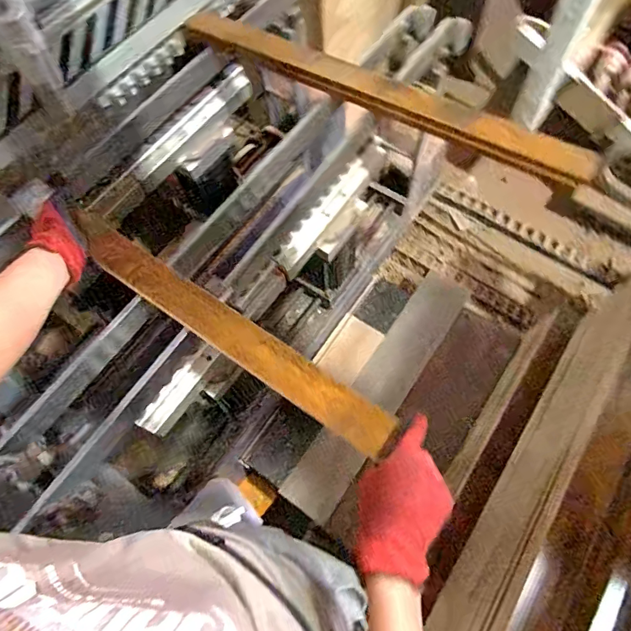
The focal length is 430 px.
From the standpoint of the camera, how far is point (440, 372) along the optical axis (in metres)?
1.145

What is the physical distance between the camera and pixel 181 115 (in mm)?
896

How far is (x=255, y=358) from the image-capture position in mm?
544

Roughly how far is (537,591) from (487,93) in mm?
1769

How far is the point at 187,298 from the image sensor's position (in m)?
0.583

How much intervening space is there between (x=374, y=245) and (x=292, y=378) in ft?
2.403

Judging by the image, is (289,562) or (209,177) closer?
(289,562)

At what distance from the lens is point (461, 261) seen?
1.513 metres

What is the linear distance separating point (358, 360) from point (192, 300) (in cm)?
67.1

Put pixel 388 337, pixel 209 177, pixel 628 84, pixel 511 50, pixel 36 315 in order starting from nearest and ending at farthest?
pixel 36 315
pixel 209 177
pixel 388 337
pixel 628 84
pixel 511 50

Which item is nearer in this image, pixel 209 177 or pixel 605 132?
pixel 209 177

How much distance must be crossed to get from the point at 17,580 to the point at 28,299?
29.8cm

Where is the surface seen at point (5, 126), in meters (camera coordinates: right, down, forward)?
(-0.450, -0.274, 0.630)

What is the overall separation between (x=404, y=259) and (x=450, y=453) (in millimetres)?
694

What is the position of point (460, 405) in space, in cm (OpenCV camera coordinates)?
(36.4, 22.6, 109.1)

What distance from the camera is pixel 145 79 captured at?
32.15 inches

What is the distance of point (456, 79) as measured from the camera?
1.723 metres

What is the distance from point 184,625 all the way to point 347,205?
2.387ft

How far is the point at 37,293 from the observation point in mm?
481

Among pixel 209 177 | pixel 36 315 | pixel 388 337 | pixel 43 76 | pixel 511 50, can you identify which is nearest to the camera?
pixel 36 315

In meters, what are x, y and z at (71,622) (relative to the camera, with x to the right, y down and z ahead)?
(-0.135, 0.170, 0.241)

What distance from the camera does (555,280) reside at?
156.0cm

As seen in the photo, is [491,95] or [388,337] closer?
[388,337]
